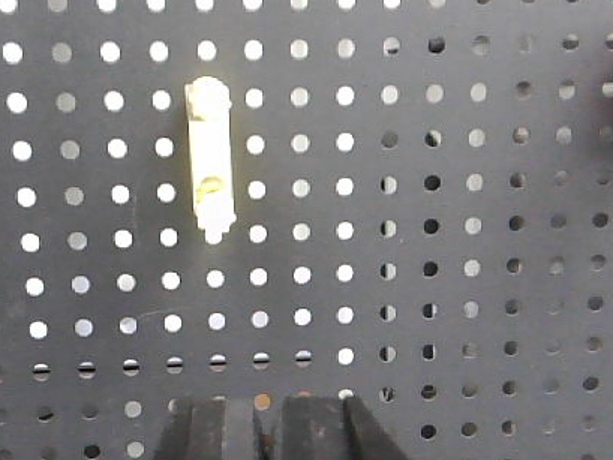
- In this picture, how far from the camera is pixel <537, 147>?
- 11.0 inches
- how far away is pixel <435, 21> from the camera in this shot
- 10.5 inches
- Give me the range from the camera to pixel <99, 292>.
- 10.4 inches
